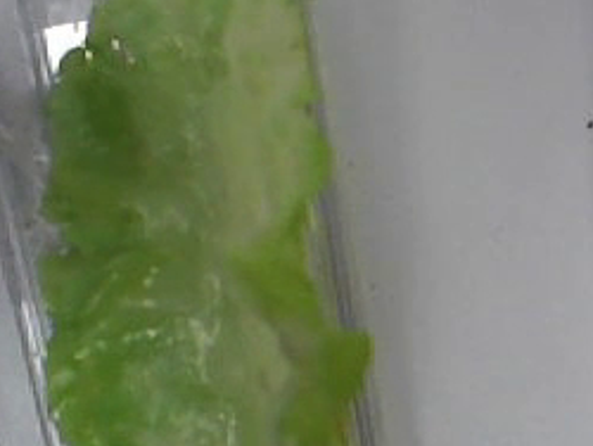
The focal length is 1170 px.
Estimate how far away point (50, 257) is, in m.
0.18
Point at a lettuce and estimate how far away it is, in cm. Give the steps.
Location: (193, 335)
Edges: (55, 420), (370, 350)
Span in pixels = √((370 − 55)² + (420 − 350)²) = 323 px
Physical span ≈ 5.1 cm
Distance from the camera = focal length × physical span ÷ span in pixels = 1170 × 5.1 ÷ 323 = 18.5 cm
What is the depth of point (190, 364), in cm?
17.3
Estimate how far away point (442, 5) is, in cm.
17.7
